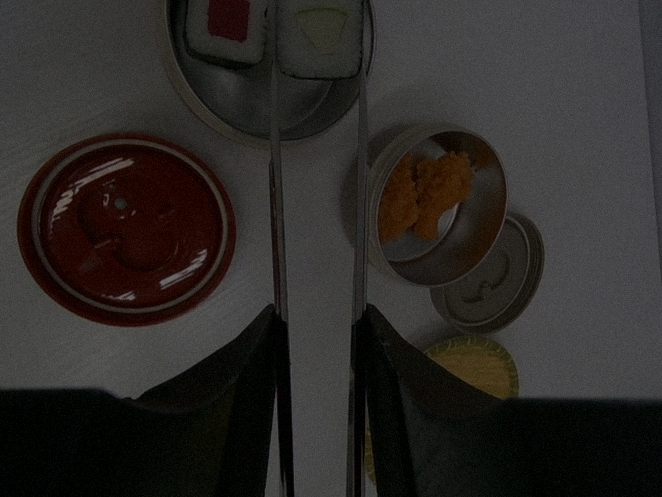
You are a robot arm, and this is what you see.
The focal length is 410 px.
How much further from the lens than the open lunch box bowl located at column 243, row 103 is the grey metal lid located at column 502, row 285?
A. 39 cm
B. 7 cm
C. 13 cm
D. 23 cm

C. 13 cm

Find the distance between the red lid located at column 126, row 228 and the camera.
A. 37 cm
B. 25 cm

B. 25 cm

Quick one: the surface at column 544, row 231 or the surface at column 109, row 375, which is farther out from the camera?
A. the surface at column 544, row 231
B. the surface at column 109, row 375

A. the surface at column 544, row 231

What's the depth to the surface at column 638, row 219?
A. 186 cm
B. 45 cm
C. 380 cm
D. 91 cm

B. 45 cm

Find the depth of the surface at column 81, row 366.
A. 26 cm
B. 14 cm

A. 26 cm

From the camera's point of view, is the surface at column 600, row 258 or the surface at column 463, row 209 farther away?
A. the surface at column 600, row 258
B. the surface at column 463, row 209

A. the surface at column 600, row 258

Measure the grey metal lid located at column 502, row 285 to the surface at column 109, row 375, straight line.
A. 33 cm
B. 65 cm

A. 33 cm

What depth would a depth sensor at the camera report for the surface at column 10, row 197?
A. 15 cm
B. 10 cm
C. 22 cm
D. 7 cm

C. 22 cm

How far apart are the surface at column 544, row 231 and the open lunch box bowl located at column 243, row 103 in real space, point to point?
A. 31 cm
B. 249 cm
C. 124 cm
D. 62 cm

A. 31 cm

